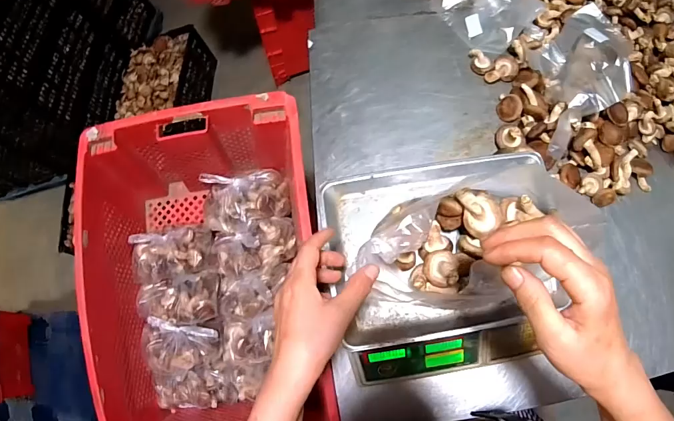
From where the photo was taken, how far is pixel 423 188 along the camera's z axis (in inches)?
23.20

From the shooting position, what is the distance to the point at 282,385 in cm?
33.8

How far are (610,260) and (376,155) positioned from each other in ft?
1.537

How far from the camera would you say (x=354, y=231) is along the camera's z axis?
0.580 meters

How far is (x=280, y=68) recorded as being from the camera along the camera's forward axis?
5.504ft

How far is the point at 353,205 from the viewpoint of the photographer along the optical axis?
596mm

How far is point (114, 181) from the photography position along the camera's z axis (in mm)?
749

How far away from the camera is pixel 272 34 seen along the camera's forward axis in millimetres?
1475

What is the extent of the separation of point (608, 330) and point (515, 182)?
314 mm

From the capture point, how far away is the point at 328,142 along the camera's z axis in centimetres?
75.5

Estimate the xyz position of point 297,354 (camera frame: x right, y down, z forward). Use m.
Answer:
(-0.037, 0.126, 0.347)

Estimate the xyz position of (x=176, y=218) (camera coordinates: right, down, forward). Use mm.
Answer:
(-402, 12, 967)

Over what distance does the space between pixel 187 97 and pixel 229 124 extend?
102.4cm

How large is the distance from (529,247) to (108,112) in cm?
183.7

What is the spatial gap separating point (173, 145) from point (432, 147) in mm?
488

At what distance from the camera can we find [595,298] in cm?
22.0

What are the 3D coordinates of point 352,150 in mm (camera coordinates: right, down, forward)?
(28, -111, 744)
